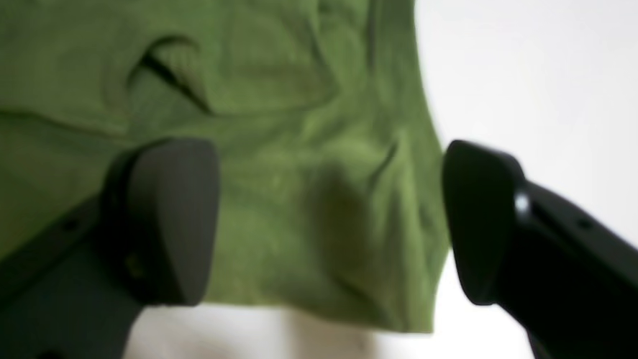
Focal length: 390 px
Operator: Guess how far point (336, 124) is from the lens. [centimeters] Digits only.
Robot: 22.0
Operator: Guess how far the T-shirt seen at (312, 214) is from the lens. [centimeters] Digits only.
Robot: 20.8
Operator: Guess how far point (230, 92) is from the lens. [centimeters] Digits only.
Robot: 21.3
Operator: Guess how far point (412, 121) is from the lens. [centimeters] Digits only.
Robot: 22.4
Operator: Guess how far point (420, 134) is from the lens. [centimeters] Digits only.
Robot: 22.2
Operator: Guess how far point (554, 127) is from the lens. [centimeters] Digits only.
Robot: 23.9
